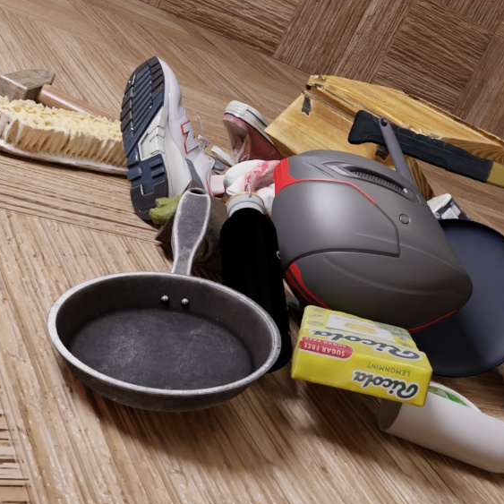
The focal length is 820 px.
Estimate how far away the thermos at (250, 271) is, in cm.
84.2
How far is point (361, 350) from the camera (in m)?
0.773
